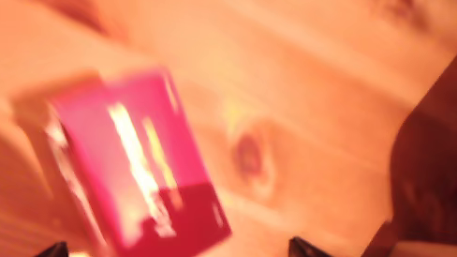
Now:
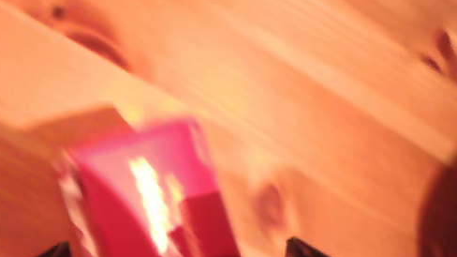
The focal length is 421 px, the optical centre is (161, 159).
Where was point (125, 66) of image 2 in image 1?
[103, 32]
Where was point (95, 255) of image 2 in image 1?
[83, 198]
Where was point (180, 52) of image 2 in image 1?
[154, 15]
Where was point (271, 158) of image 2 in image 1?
[247, 112]
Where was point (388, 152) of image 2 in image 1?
[359, 100]
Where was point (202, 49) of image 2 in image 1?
[175, 11]
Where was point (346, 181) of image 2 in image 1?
[319, 130]
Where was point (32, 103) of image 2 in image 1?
[17, 71]
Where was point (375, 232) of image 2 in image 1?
[349, 175]
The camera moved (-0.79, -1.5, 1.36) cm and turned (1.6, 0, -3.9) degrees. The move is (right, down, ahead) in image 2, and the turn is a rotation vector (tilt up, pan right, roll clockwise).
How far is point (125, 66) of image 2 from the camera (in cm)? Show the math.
Match in image 1: (103, 32)
Lens distortion: small
With the camera's turn undone = (103, 32) rotated by (-1.6, 0, 3.9) degrees = (112, 41)
Disparity in y = 41 − 66 = -25 px
Pixels from centre = 41 − 159 = -118 px
Depth = (focal length × move down − pixels from centre × move ahead) ÷ disparity = (421 × (-1.5) − (-118) × 1.36) ÷ (-25) = (-631.5 − (-160.48)) ÷ (-25) = -471.02 ÷ (-25) = 18.8 cm
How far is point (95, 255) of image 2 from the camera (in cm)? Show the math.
Match in image 1: (83, 198)
Lens distortion: small
With the camera's turn undone = (83, 198) rotated by (-1.6, 0, 3.9) degrees = (80, 204)
Disparity in y = 204 − 255 = -51 px
Pixels from centre = 204 − 159 = 45 px
Depth = (focal length × move down − pixels from centre × move ahead) ÷ disparity = (421 × (-1.5) − 45 × 1.36) ÷ (-51) = (-631.5 − 61.2) ÷ (-51) = -692.7 ÷ (-51) = 13.6 cm
